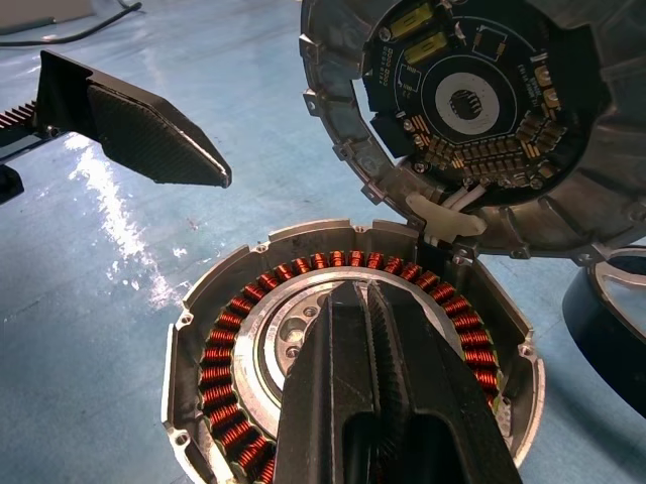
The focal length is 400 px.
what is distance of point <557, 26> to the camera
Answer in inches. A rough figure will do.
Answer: 3in
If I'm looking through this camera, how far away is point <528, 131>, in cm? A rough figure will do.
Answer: 9cm
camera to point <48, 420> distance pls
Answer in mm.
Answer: 131mm
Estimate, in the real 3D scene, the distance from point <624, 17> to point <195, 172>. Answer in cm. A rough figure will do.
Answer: 11cm
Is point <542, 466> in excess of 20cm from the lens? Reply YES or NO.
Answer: NO
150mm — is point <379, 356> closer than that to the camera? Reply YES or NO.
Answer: YES
